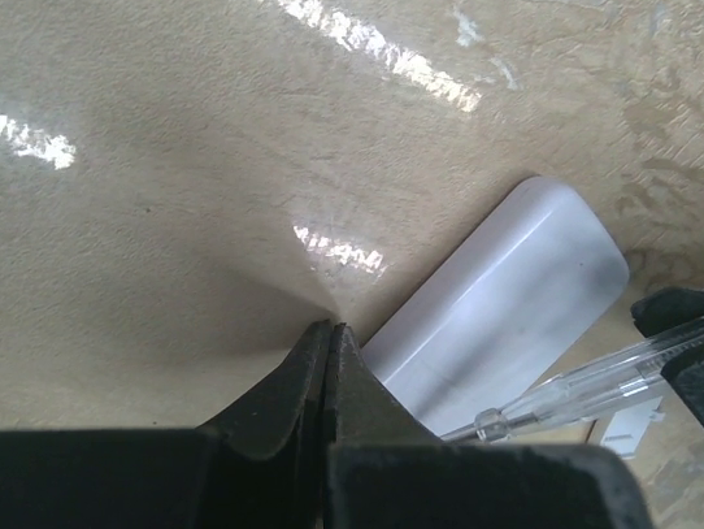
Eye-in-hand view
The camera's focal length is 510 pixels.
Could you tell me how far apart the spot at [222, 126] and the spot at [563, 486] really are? The distance is about 11 cm.
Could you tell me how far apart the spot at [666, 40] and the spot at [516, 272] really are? The distance is about 8 cm.
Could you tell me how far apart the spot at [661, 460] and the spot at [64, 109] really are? The distance is about 29 cm.
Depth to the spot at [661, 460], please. Somewhere near 25 cm.
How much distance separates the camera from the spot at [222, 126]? Estimated at 12 cm.
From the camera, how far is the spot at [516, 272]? It's about 14 cm away.
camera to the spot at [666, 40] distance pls Depth: 14 cm.
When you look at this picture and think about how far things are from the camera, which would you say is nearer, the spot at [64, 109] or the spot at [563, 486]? The spot at [563, 486], I think.
